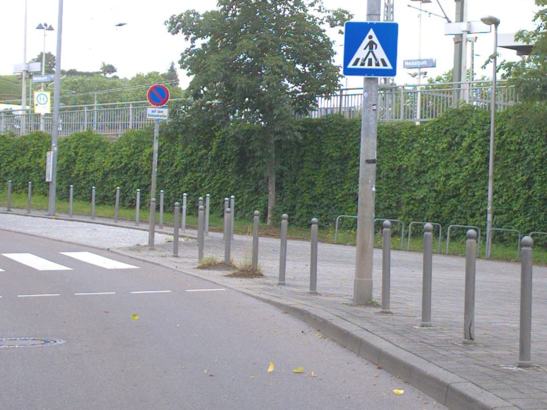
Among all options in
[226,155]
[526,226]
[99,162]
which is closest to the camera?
[526,226]

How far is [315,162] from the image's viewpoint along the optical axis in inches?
1821

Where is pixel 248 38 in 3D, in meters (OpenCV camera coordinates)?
(-0.75, -4.88, 44.21)

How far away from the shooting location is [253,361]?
12.1 m

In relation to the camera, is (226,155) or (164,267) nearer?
(164,267)

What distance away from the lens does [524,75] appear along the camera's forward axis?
125 feet

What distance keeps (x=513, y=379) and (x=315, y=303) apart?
258 inches

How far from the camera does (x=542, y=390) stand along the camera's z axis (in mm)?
9632

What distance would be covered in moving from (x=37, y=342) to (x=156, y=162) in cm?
3728

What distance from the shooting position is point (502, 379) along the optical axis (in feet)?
33.3

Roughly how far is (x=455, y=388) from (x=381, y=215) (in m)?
34.7

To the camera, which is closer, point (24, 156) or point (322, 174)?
point (322, 174)

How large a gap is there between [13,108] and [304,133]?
16.4 meters

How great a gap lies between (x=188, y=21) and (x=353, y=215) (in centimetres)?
758

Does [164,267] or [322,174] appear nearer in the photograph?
[164,267]

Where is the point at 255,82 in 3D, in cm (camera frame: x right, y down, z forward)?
(-50, -347, 4290)

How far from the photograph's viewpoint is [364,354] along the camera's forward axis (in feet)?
41.3

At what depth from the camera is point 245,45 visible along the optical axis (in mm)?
44238

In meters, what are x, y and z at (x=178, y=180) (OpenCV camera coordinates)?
(-3.17, -0.84, 50.20)

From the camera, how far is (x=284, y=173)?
1762 inches

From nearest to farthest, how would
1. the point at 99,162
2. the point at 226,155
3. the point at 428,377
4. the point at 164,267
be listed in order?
the point at 428,377
the point at 164,267
the point at 226,155
the point at 99,162

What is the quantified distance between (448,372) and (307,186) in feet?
117

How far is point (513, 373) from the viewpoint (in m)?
10.4
